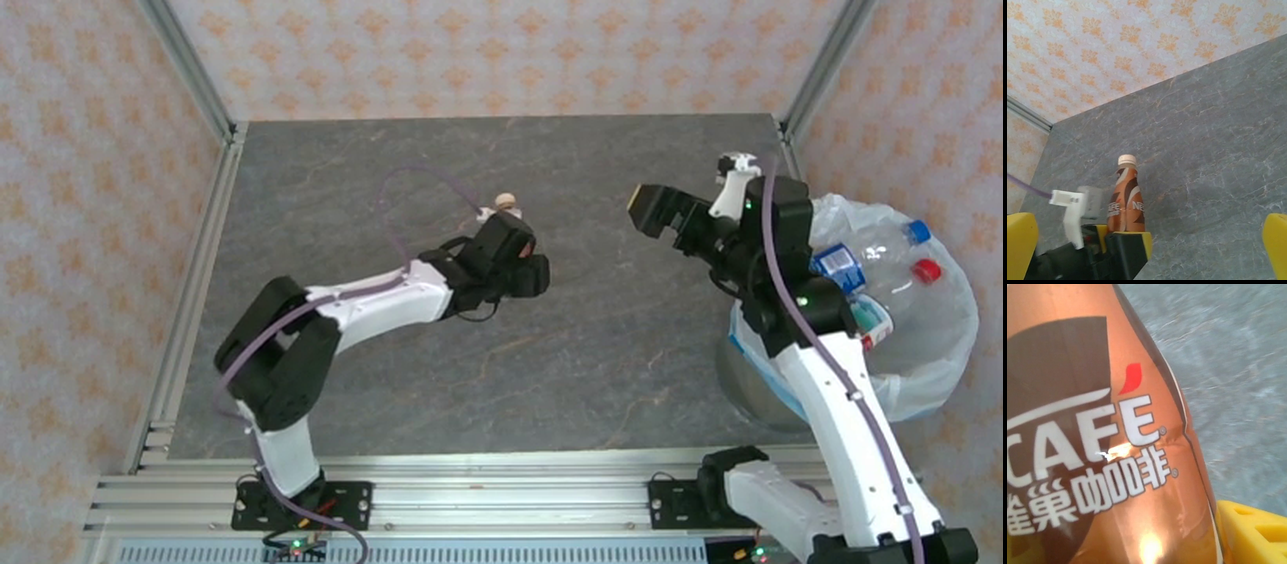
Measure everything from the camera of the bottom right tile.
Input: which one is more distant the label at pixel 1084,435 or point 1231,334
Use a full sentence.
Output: Of the label at pixel 1084,435 and point 1231,334, the one with the larger depth is point 1231,334.
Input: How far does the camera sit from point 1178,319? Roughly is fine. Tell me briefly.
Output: The scene depth at point 1178,319 is 22 centimeters.
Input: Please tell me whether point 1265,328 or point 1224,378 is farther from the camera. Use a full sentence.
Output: Comparing point 1224,378 and point 1265,328, the more distant object is point 1265,328.
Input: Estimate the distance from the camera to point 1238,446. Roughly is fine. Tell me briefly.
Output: Looking through the camera, point 1238,446 is about 22 centimeters away.
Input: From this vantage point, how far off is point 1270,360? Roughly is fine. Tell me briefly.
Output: Point 1270,360 sits 26 centimeters from the camera.
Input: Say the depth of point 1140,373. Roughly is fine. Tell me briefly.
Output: The scene depth at point 1140,373 is 5 centimeters.
